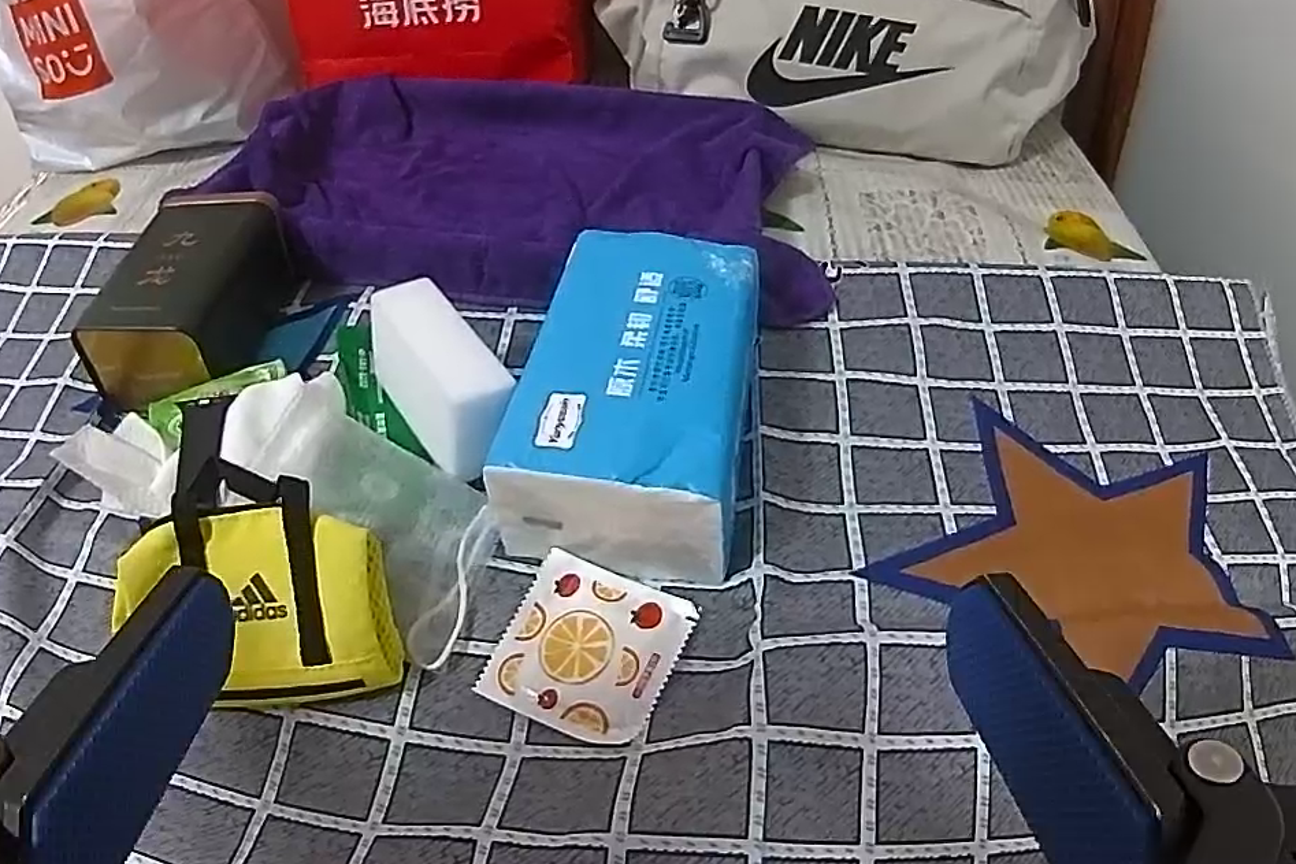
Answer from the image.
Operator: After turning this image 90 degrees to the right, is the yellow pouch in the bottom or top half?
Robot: top
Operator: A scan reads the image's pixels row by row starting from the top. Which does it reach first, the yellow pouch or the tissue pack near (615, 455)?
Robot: the tissue pack
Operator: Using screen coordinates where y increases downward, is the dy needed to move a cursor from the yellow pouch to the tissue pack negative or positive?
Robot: negative
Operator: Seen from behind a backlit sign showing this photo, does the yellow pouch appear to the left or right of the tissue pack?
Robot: right
